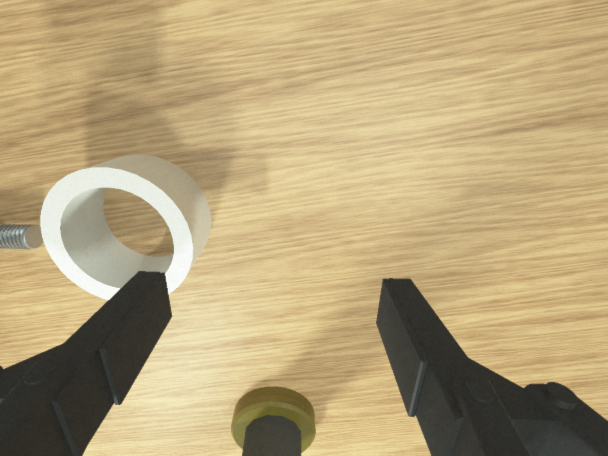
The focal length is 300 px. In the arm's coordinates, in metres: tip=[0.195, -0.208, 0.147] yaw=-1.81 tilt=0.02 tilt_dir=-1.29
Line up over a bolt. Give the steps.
Bolt: at (0, 236)
Where the gripper would land: (284, 186)
Offset right in the picture ≈ -0.218 m
Offset up in the picture ≈ -0.037 m
Picture right, in the arm's axes = (cos(yaw), sin(yaw)) = (cos(-1.81), sin(-1.81)) = (-0.237, -0.972)
Picture up, in the arm's axes = (-sin(yaw), cos(yaw)) = (0.972, -0.237)
Move = offset right * picture right + offset up * picture up = -0.218 * (-0.237, -0.972) + (-0.037) * (0.972, -0.237) = (0.016, 0.221) m
New position = tip + move = (0.195, -0.208) + (0.016, 0.221) = (0.211, 0.013) m
Distance to move = sqrt(0.016^2 + 0.221^2) = 0.222 m
Already lined up (within 0.02 m)? 0.222 >= 0.02, so no
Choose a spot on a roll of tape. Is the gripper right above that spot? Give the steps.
Roll of tape: at (92, 237)
Where the gripper would land: (284, 186)
Offset right in the picture ≈ -0.148 m
Offset up in the picture ≈ -0.037 m
Picture right, in the arm's axes = (cos(yaw), sin(yaw)) = (cos(-1.81), sin(-1.81)) = (-0.237, -0.972)
Picture up, in the arm's axes = (-sin(yaw), cos(yaw)) = (0.972, -0.237)
Move = offset right * picture right + offset up * picture up = -0.148 * (-0.237, -0.972) + (-0.037) * (0.972, -0.237) = (-0.001, 0.153) m
New position = tip + move = (0.195, -0.208) + (-0.001, 0.153) = (0.194, -0.055) m
Distance to move = sqrt((-0.001)^2 + 0.153^2) = 0.153 m
Lined up (within 0.02 m)? 0.153 >= 0.02, so no
